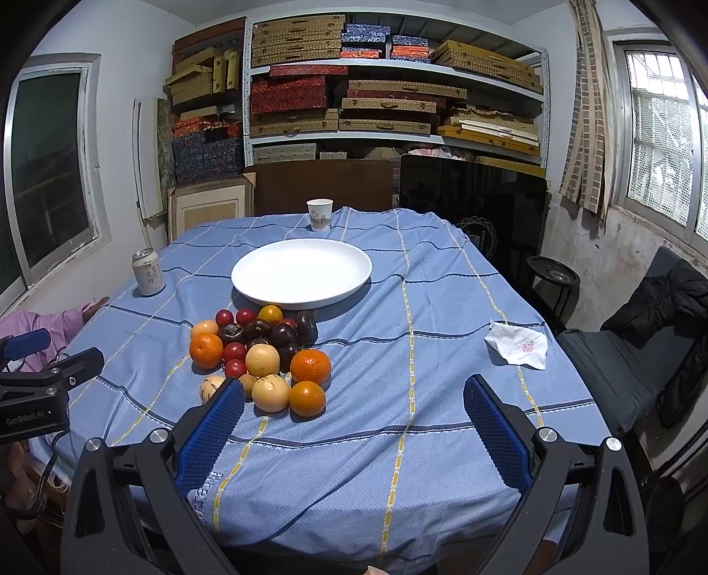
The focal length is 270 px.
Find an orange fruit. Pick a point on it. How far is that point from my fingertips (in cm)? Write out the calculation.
Where the fingertips would meet: pixel (357, 376), depth ≈ 12.9 cm
Orange fruit: pixel (310, 364), depth ≈ 28.6 cm
Ahead = object depth − fingertip depth = 28.6 − 12.9 = 15.7 cm
Right of the fingertips ≈ -4.9 cm
Down from the fingertips ≈ 3.1 cm
Distance = √(ahead² + right² + down²) = √(15.7² + (-4.9)² + 3.1²) = 16.7 cm
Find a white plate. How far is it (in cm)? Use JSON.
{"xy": [291, 274], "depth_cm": 52.1}
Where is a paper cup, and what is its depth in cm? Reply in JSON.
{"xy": [321, 208], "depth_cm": 71.2}
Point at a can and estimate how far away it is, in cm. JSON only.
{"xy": [146, 262], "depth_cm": 43.1}
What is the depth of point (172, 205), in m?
1.44
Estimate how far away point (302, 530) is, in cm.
15.8
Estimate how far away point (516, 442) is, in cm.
6.3
